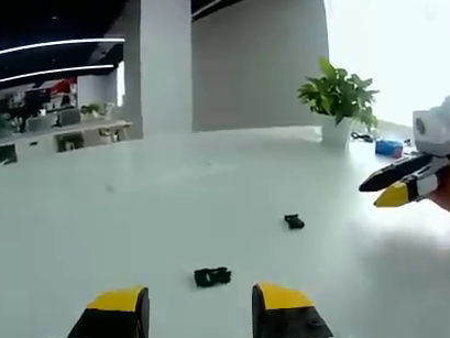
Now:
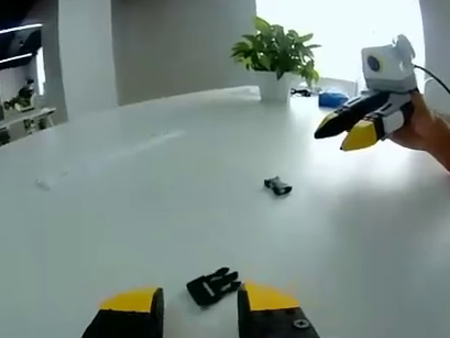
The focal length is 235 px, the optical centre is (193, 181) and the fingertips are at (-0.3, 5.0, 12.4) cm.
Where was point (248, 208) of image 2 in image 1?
[262, 236]
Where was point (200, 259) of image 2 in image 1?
[211, 259]
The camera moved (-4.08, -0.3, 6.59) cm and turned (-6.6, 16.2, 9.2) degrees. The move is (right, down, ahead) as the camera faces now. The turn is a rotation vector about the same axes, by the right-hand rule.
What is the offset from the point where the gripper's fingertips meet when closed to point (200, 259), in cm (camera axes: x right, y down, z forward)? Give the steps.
Same point in image 1: (211, 259)
Lens distortion: small
Without the rotation = (211, 259) rotated by (6.6, -16.2, -9.2) degrees = (155, 232)
Shift in x = 155 − 200 = -45 px
Pixels from centre = 155 − 193 = -38 px
Depth = (focal length × move right − pixels from centre × move ahead) / shift = (235 × (-4.08) − (-38) × 6.59) / (-45) = (-958.8 − (-250.42)) / (-45) = -708.38 / (-45) = 15.7 cm
Right of the camera ≈ 0.5 cm
Down from the camera ≈ 5.5 cm
Offset = (right, down, depth) − fingertips = (0.5, 5.5, 15.7) − (-0.3, 5.0, 12.4) = (0.8, 0.5, 3.3) cm
If I closed now, would that point be between the fingertips? no
